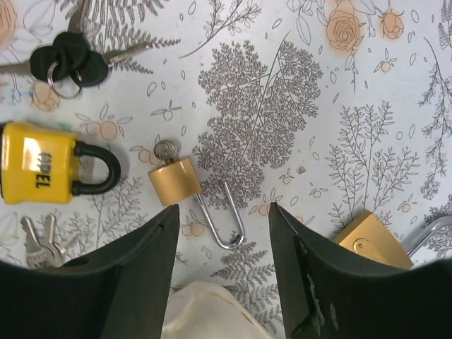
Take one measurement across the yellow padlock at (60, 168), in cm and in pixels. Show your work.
Actual span ~ 4.4 cm
Opposite edges: (60, 131), (60, 203)
Span in pixels = 203 - 131 = 72 px
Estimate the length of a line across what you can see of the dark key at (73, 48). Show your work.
Actual span ~ 2.3 cm
Opposite edges: (63, 32), (83, 63)
Span in pixels = sqrt((83 - 63)**2 + (63 - 32)**2) = 37 px
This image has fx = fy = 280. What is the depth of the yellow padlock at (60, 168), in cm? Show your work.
Distance from the camera = focal length * actual span / span in pixels = 280 * 4.4 / 72 = 17.1 cm
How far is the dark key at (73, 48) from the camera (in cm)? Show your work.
Distance from the camera = focal length * actual span / span in pixels = 280 * 2.3 / 37 = 17.4 cm
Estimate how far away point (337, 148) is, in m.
0.21
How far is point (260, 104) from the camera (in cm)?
20.1
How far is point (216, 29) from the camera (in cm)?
18.8
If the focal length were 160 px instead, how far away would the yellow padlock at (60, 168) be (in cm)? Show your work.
Distance from the camera = focal length * actual span / span in pixels = 160 * 4.4 / 72 = 9.8 cm
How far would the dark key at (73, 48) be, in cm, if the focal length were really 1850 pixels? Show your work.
Distance from the camera = focal length * actual span / span in pixels = 1850 * 2.3 / 37 = 115.0 cm
